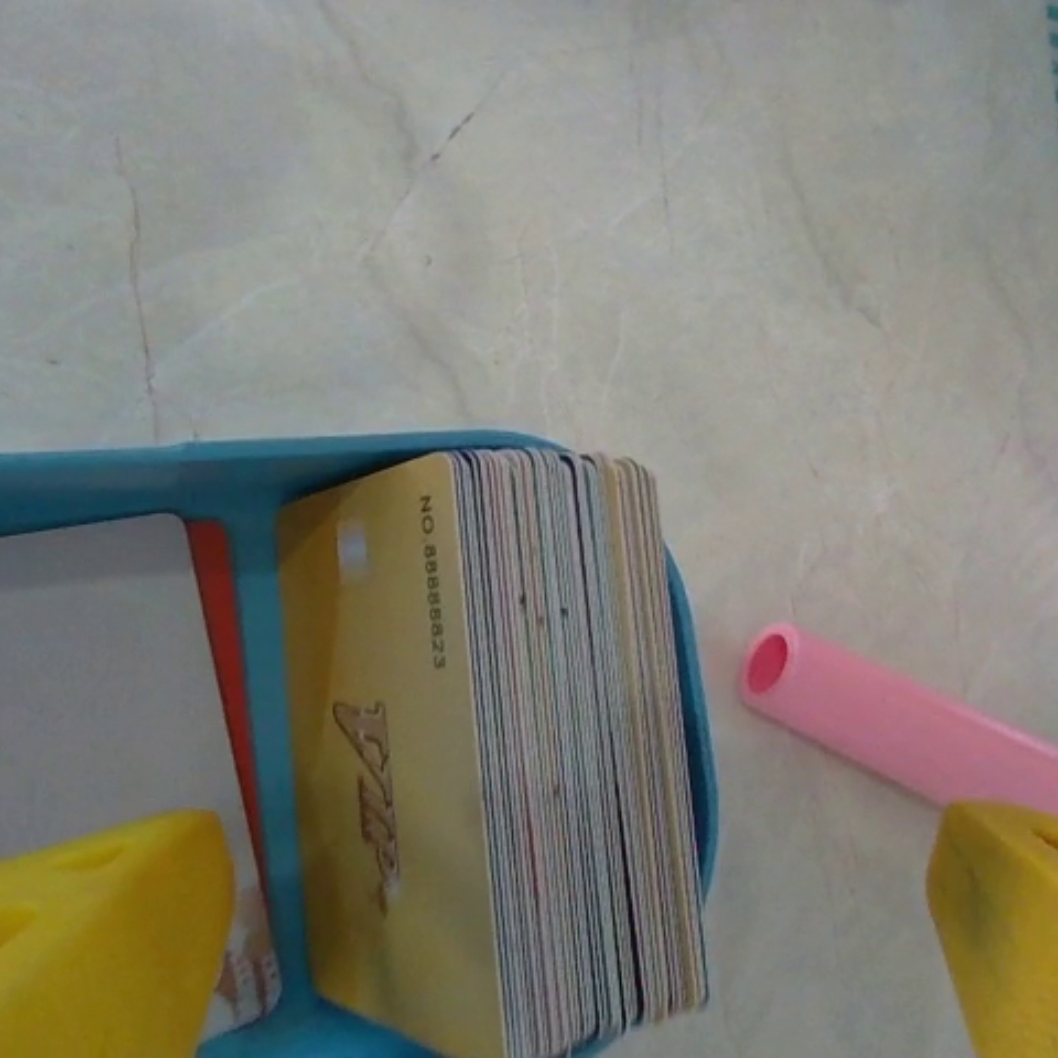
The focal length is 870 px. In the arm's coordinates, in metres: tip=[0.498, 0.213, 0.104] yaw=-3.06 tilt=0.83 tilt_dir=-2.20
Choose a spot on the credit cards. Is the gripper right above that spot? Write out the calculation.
Credit cards: pixel (499, 748)
Spot straight below the gripper: (434, 810)
Offset right in the image ≈ 0.007 m
Offset up in the image ≈ 0.009 m
Image right, in the arm's axes = (cos(yaw), sin(yaw)) = (cos(-3.06), sin(-3.06)) = (-0.997, -0.082)
Image up, in the arm's axes = (-sin(yaw), cos(yaw)) = (0.082, -0.997)
Move = offset right * image right + offset up * image up = 0.007 * (-0.997, -0.082) + 0.009 * (0.082, -0.997) = (-0.006, -0.010) m
Target = tip + move = (0.498, 0.213) + (-0.006, -0.010) = (0.492, 0.203) m
Length of the move = sqrt((-0.006)^2 + (-0.010)^2) = 0.012 m
Lined up (within 0.02 m)? 0.012 < 0.02, so yes
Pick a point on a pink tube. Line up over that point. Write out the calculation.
Pink tube: pixel (907, 741)
Spot straight below the gripper: (434, 810)
Offset right in the image ≈ 0.141 m
Offset up in the image ≈ -0.002 m
Image right, in the arm's axes = (cos(yaw), sin(yaw)) = (cos(-3.06), sin(-3.06)) = (-0.997, -0.082)
Image up, in the arm's axes = (-sin(yaw), cos(yaw)) = (0.082, -0.997)
Move = offset right * image right + offset up * image up = 0.141 * (-0.997, -0.082) + (-0.002) * (0.082, -0.997) = (-0.141, -0.010) m
Target = tip + move = (0.498, 0.213) + (-0.141, -0.010) = (0.357, 0.203) m
Length of the move = sqrt((-0.141)^2 + (-0.010)^2) = 0.141 m
Lined up to begin with (within 0.02 m)? 0.141 >= 0.02, so no
